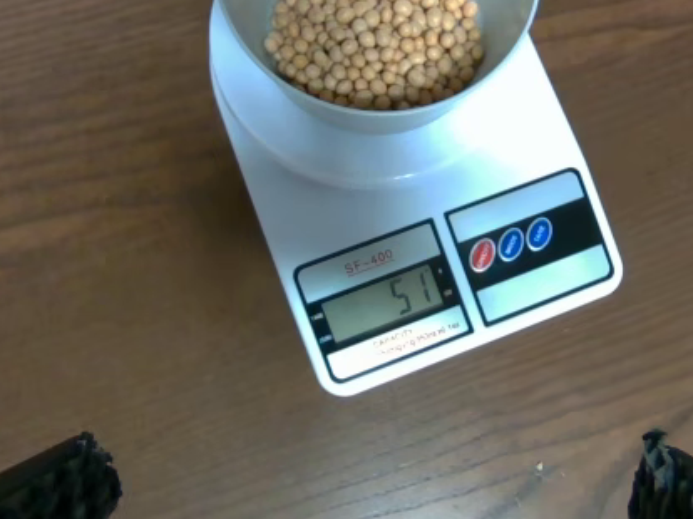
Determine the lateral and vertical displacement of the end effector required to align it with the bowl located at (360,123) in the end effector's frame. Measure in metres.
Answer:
0.006 m left and 0.038 m up
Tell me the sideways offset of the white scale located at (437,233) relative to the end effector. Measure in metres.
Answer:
0.028 m right
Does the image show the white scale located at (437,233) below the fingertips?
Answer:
no
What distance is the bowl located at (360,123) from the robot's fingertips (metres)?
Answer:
0.142 m
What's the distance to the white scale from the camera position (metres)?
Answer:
0.253 m
